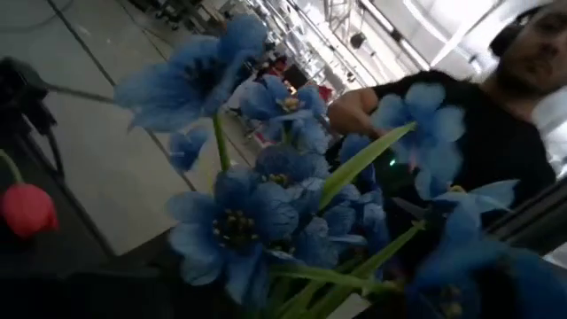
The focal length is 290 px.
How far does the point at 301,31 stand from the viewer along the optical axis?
16.545ft

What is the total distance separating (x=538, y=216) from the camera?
0.737ft

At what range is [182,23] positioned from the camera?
5.457 metres

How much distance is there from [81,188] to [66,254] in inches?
55.54

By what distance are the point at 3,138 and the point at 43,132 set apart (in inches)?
1.35

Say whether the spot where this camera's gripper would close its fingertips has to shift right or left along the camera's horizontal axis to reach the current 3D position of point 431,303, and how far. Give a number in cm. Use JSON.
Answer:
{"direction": "right", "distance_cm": 3.0}

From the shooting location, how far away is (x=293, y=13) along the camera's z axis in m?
5.093

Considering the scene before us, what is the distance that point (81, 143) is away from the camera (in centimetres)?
164.8

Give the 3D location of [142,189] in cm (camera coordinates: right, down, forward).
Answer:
(-90.7, 17.1, 180.8)

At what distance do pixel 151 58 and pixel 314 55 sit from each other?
2581mm

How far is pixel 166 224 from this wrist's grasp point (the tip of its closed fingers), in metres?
1.859

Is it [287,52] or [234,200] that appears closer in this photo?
[234,200]

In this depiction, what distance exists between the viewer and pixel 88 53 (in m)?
2.424

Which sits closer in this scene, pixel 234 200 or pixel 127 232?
pixel 234 200

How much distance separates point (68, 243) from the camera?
0.290 m

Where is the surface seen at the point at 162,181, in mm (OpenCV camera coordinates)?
(-880, 136, 2047)

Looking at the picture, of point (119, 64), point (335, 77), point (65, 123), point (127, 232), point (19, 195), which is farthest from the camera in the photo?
point (335, 77)

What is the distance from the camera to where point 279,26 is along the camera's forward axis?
5128 millimetres

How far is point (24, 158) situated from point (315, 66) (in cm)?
488.1

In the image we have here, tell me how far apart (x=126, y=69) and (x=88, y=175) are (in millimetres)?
1710

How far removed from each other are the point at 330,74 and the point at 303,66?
0.500 meters

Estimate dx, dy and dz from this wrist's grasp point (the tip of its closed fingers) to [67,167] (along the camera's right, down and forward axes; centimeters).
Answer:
(-112.9, 0.6, 134.8)

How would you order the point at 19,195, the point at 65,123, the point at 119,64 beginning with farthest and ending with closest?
the point at 119,64 → the point at 65,123 → the point at 19,195

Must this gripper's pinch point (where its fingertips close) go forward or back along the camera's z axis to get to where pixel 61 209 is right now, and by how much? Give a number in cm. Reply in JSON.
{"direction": "forward", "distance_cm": 19.8}

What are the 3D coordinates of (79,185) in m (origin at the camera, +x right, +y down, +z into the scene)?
(-1.039, 0.118, 1.431)

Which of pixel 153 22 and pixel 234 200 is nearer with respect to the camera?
pixel 234 200

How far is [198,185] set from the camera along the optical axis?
7.820 feet
